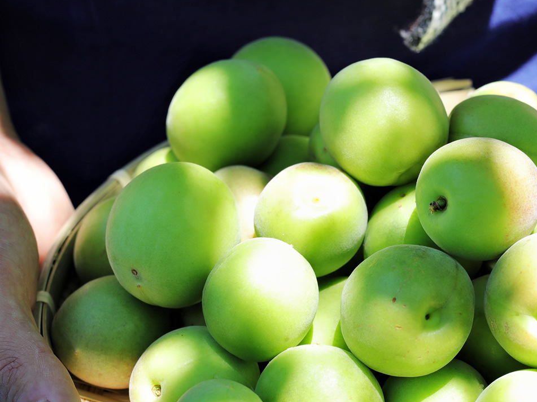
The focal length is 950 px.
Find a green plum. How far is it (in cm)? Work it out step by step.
Location: (170, 233)
Endpoints: (140, 298), (201, 167)
Apparent span = √((201 − 140)² + (298 − 167)²) = 145 px
Real span ≈ 4.3 cm
Depth = focal length × real span ÷ apparent span = 950 × 4.3 ÷ 145 = 28.2 cm
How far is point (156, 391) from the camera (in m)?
0.28
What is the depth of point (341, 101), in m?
0.29
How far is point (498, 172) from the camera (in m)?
0.27
